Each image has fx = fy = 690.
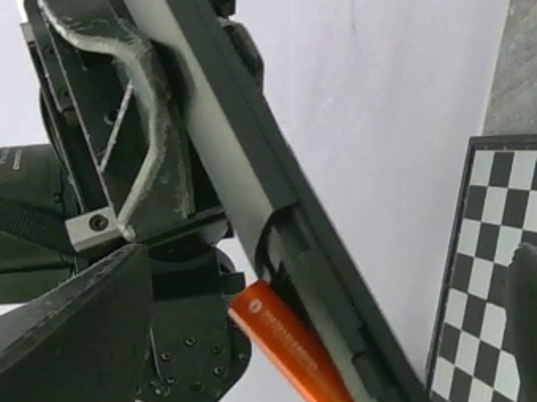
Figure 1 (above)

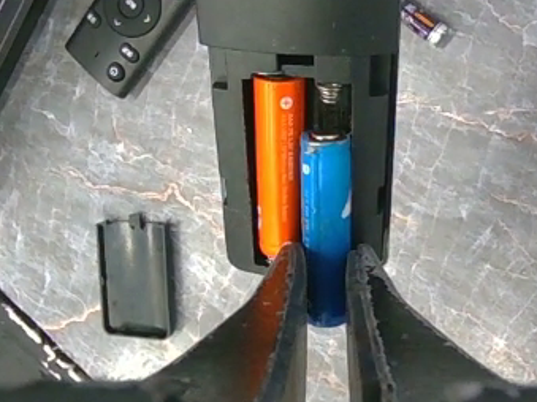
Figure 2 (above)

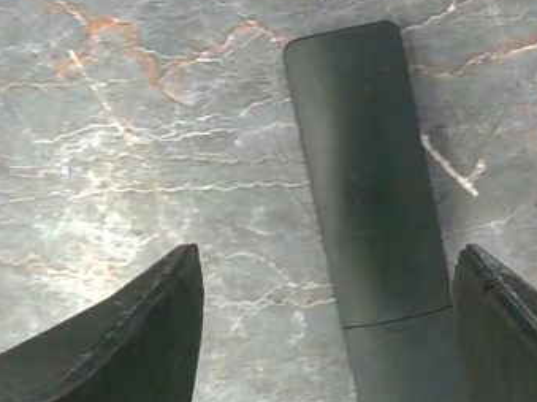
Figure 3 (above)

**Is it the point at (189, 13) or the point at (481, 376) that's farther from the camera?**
The point at (189, 13).

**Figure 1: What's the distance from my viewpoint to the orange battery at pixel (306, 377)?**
0.133m.

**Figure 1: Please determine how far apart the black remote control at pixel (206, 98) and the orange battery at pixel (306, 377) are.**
0.062m.

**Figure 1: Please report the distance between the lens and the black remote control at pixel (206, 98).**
0.149m.

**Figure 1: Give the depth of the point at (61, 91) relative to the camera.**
0.238m.

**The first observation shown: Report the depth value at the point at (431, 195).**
0.801m.

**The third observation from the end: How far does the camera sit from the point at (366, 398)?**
0.117m.

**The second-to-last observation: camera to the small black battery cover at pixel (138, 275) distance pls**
0.340m.

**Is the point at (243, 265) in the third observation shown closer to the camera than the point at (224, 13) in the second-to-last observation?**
No.

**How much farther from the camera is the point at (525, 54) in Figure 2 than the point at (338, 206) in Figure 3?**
0.039m.

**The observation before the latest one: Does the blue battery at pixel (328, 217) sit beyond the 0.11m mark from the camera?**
Yes.

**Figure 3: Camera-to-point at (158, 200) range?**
0.238m.

